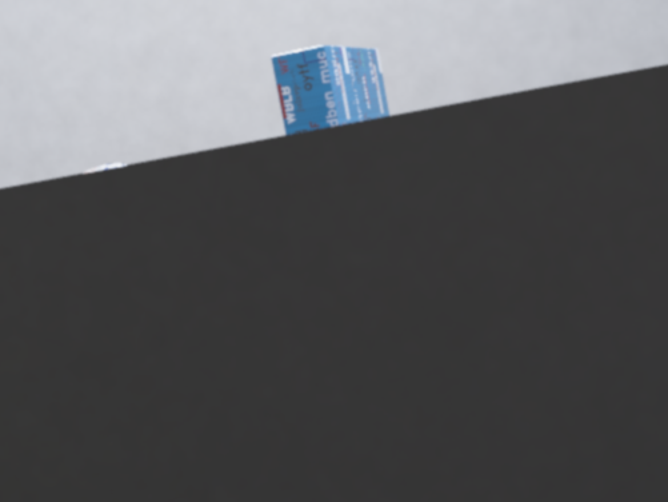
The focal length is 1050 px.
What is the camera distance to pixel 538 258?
34.1cm

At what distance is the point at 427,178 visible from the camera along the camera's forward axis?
337 millimetres

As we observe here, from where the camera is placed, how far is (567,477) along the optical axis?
350 mm

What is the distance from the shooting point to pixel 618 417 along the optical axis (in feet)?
1.140

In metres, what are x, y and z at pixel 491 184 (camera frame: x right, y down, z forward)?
(0.051, -0.021, 0.338)

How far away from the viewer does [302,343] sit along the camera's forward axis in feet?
1.124

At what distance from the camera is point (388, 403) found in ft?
1.134

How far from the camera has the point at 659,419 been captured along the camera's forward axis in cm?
34.8

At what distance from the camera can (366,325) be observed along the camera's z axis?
1.123 ft

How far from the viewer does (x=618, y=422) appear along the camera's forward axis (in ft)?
1.141
